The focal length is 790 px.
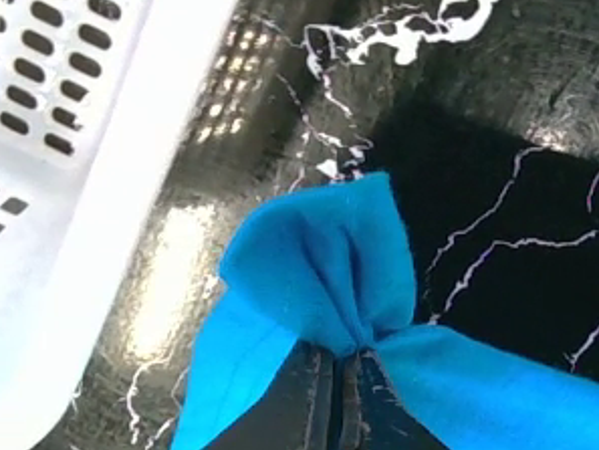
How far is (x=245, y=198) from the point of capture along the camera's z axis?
26.5 centimetres

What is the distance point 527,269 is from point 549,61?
2.67 inches

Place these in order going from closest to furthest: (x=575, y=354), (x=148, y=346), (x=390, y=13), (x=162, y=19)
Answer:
(x=162, y=19) → (x=390, y=13) → (x=575, y=354) → (x=148, y=346)

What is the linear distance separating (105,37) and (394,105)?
93 mm

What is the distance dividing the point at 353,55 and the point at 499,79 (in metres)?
0.045

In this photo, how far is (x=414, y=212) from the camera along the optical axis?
0.845 ft

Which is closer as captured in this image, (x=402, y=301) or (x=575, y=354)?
(x=402, y=301)

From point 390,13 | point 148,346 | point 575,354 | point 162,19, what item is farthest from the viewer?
point 148,346

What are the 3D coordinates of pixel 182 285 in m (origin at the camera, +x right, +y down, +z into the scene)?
(-0.041, 0.021, 0.279)

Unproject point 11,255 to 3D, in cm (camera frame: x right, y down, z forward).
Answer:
(-8.4, 0.9, 23.5)

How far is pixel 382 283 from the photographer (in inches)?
6.24

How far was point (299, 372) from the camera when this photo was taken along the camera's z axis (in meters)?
0.123

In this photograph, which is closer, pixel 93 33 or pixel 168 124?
pixel 168 124

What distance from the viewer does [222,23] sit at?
0.147 m

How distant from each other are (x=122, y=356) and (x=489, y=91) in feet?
0.527

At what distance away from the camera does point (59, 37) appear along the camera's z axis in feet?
0.825

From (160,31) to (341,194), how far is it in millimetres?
46

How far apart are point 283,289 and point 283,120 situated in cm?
11.4

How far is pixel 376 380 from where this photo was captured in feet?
0.389

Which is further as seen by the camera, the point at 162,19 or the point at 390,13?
the point at 390,13

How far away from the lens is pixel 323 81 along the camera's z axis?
24.9 cm

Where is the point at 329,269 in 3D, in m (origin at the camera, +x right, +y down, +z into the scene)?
(0.006, 0.009, 0.151)

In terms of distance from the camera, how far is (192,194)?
0.268m
